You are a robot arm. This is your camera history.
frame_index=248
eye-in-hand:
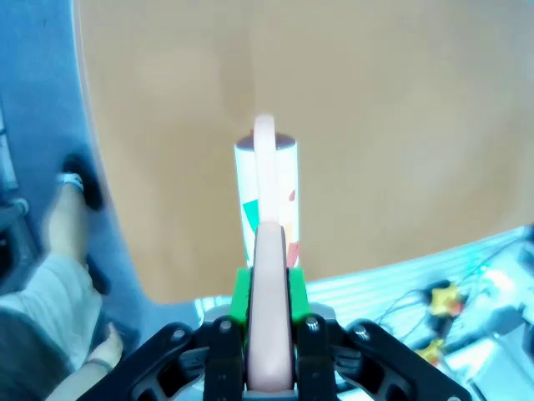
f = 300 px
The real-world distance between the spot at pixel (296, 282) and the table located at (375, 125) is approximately 38.6 centimeters.
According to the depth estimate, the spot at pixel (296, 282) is 13.1 centimeters from the camera.
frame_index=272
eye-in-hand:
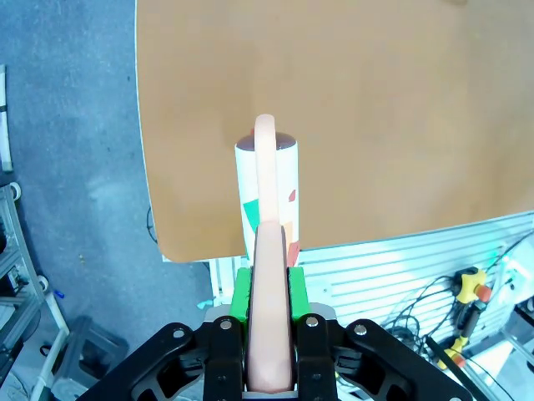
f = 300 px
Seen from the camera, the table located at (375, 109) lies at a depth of 41.8 centimeters.
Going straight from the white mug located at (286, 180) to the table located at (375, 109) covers 31.5 centimeters.
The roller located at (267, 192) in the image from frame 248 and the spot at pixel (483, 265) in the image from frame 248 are 92.5 centimeters apart.
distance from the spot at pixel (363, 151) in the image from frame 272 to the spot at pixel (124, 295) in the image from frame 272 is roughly 132.9 centimeters
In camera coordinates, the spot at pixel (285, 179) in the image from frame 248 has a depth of 17.5 centimeters.
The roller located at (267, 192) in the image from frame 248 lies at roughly 16.0 centimeters from the camera.
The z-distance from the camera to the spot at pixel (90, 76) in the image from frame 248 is 35.5 centimeters.
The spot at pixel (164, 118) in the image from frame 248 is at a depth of 39.7 centimeters.
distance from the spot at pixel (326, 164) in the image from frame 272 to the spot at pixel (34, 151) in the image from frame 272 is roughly 128.8 centimeters
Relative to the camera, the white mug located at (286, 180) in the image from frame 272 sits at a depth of 17.5 centimeters.
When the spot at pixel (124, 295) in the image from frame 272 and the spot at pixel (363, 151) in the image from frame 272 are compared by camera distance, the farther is the spot at pixel (124, 295) in the image from frame 272.
